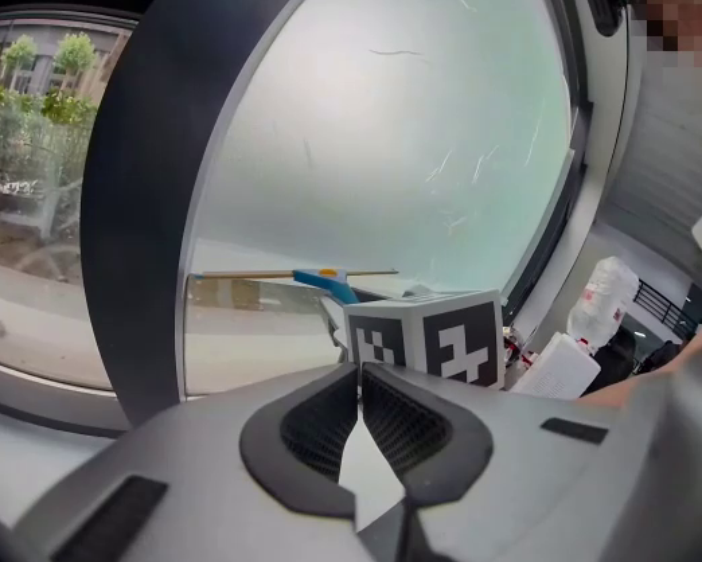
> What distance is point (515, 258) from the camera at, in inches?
40.3 inches
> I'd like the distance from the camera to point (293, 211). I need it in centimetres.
25.8 centimetres
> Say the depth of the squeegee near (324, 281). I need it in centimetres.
27.3 centimetres
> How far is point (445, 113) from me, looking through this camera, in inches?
11.0 inches
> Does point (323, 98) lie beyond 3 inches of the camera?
yes
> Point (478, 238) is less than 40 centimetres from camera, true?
no
